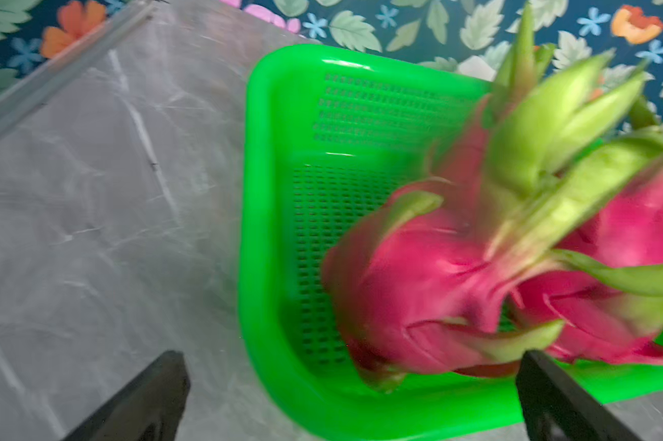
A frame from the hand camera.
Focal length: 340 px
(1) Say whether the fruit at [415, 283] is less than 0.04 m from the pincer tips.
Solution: nope
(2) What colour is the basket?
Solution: Bright green.
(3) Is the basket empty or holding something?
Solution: The basket is holding dragon fruit.
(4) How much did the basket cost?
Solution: Can't tell from the photo.
